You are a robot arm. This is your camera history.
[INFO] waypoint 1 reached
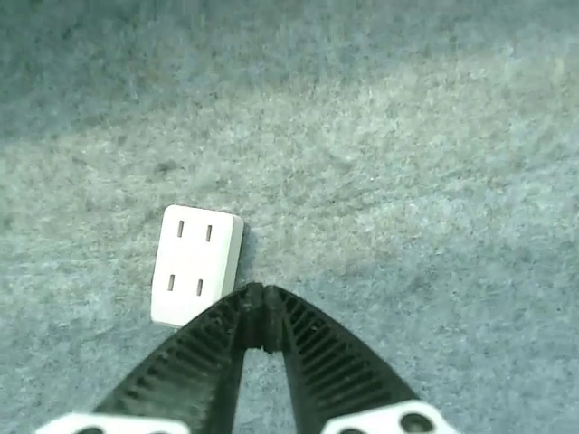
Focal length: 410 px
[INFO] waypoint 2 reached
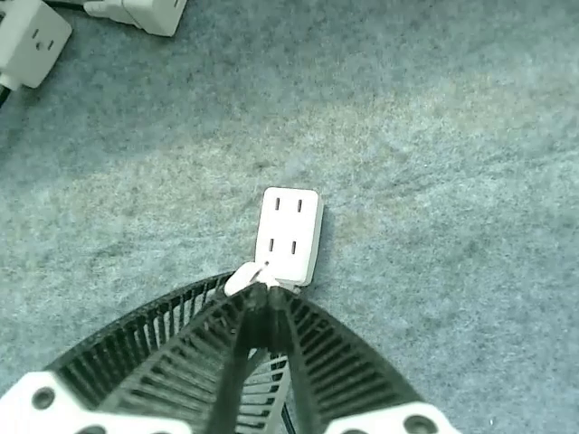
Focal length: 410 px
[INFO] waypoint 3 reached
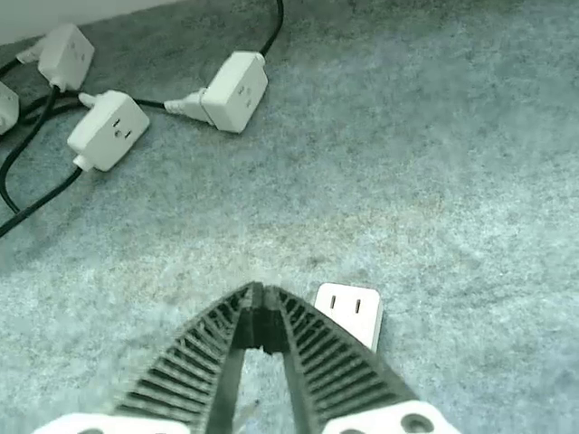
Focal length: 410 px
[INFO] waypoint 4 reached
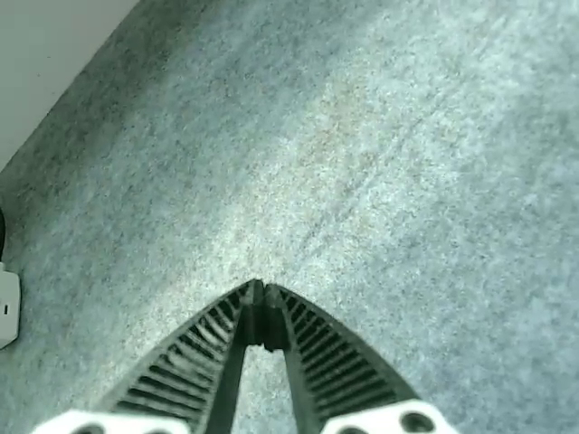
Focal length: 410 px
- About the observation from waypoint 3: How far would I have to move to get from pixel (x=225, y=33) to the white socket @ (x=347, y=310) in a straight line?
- Close to 27.7cm.
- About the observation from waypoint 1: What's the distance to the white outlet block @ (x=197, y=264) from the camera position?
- I'd say 16.4cm.
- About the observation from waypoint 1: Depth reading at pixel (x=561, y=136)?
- Around 18.5cm.
